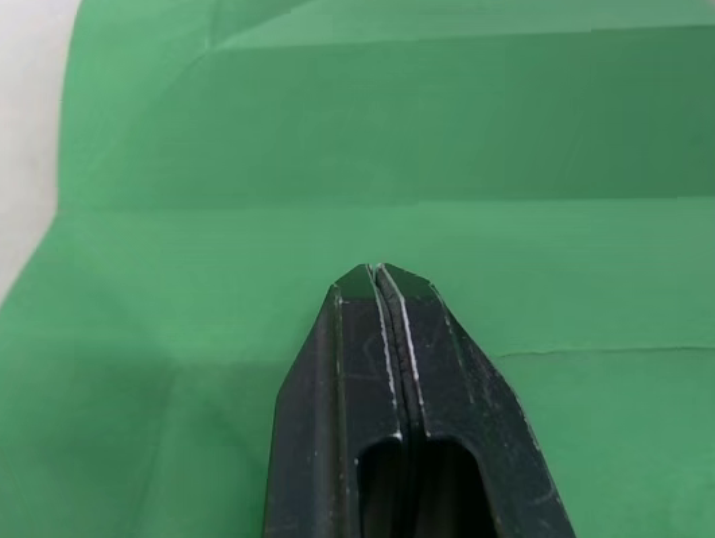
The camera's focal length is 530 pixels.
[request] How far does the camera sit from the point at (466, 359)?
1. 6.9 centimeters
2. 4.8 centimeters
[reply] 1
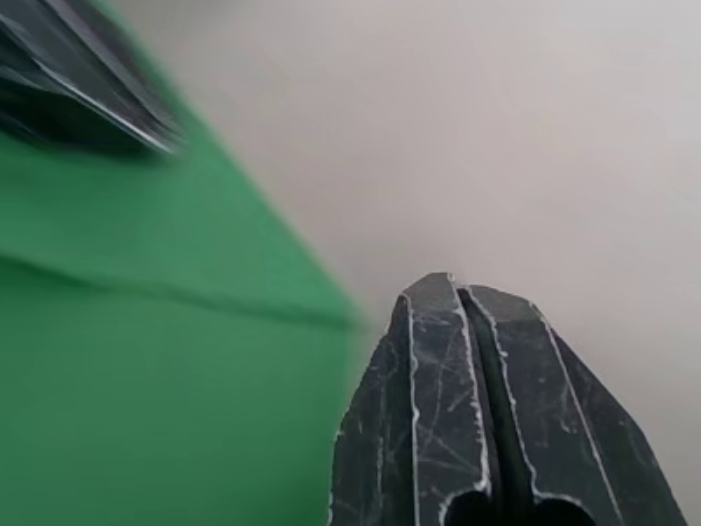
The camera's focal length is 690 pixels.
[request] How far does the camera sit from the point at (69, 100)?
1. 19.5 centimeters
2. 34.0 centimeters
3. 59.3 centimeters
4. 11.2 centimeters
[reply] 4
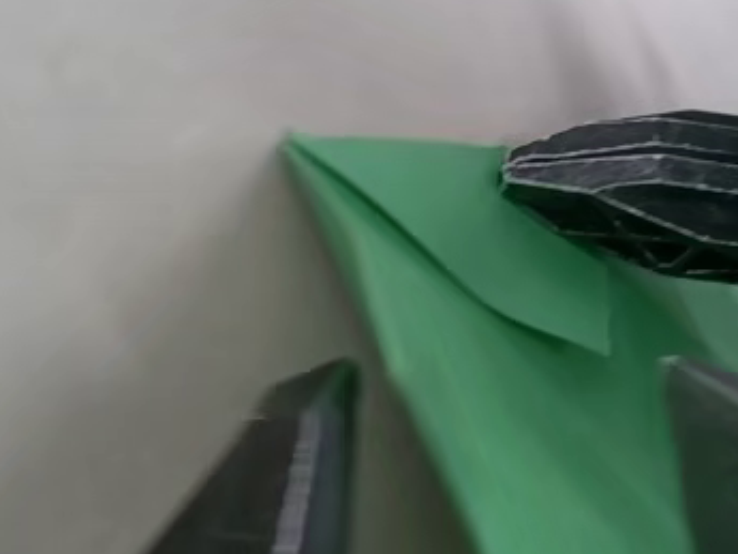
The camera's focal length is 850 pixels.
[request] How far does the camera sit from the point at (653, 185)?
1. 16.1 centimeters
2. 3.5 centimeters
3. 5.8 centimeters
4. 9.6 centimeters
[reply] 1
